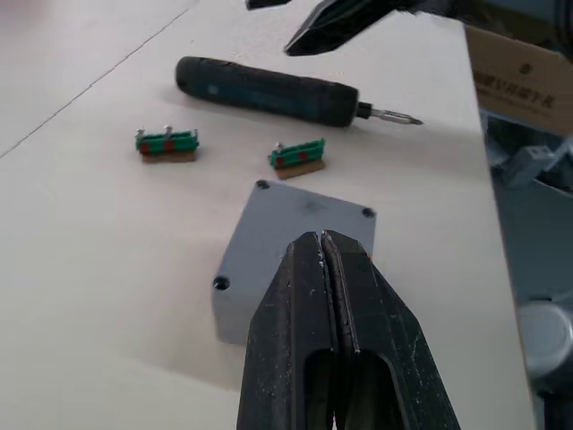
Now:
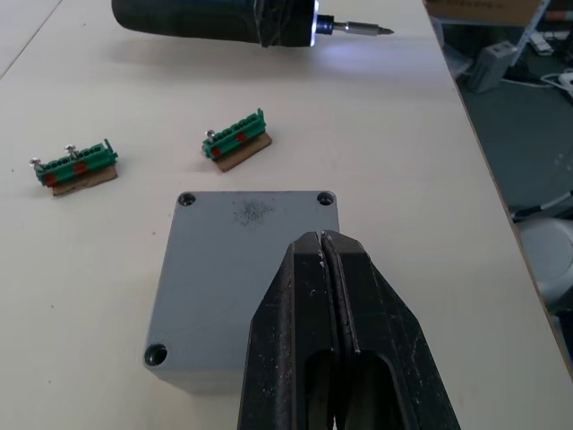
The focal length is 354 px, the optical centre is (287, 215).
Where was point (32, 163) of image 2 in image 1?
[138, 132]
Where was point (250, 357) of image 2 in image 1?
on the gripper
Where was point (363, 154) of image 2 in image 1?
[399, 197]
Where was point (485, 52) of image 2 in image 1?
[523, 151]
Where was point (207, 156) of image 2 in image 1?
[271, 164]
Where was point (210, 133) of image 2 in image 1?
[280, 145]
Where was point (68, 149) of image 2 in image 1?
[167, 128]
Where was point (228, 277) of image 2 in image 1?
[285, 245]
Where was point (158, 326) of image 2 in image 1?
[228, 264]
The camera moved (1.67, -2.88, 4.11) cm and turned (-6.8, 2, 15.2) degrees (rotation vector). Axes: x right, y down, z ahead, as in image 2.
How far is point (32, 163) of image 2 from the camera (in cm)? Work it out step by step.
Same point in image 1: (138, 132)
Lens distortion: small
With the camera's turn undone = (138, 132) rotated by (6.8, -2, -15.2) degrees = (96, 131)
Disparity in x = 96 - 32 = 64 px
Pixels from centre = 96 - 287 = -191 px
Depth = (focal length * move right - pixels from centre * move ahead) / disparity = (354 * 1.67 - (-191) * 4.11) / 64 = (591.18 - (-785.01)) / 64 = 1376.19 / 64 = 21.5 cm
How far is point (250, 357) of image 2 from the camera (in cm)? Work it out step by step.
Same point in image 1: it moves with the camera, so can't triangulate
Depth ~ 5.9 cm
